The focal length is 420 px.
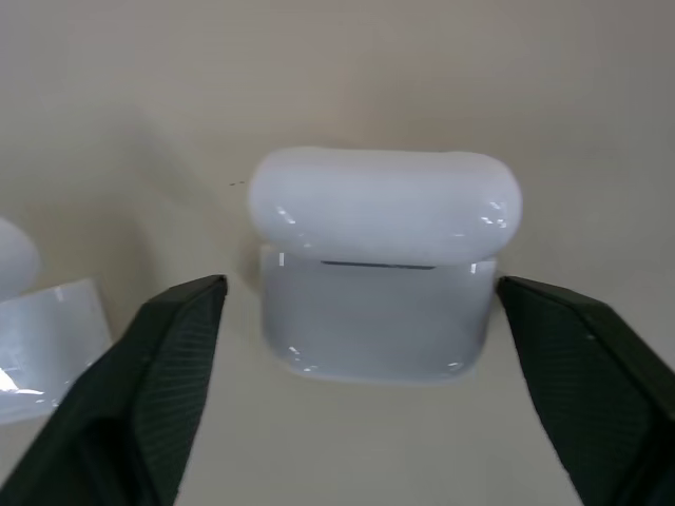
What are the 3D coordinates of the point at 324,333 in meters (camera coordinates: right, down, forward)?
(-0.003, 0.017, 0.092)

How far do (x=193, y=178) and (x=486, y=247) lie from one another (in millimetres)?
73

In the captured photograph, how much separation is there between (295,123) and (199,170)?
0.088 ft

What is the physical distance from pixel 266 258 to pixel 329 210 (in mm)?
25

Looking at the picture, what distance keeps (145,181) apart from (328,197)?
0.059 metres

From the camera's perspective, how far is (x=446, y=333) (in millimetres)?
89

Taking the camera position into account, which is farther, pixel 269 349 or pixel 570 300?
pixel 269 349

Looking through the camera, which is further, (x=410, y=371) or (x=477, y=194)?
(x=410, y=371)

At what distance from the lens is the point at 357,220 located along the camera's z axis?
7.3cm

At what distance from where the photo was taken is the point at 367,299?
8.9 cm

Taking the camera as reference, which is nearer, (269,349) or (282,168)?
(282,168)

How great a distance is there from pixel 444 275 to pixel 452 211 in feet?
0.064

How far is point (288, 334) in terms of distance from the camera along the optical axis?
94 mm

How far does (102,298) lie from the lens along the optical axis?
0.110m

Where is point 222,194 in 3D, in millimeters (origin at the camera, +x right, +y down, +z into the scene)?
(-29, -15, 105)

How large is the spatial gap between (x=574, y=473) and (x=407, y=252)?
0.046 meters

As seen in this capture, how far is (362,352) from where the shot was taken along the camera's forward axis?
0.303 ft

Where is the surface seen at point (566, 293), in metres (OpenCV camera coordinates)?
(0.045, 0.008, 0.080)

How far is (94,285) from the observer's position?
10.8 cm

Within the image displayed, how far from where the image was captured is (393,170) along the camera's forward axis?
73 millimetres

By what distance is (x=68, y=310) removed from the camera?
3.98 inches
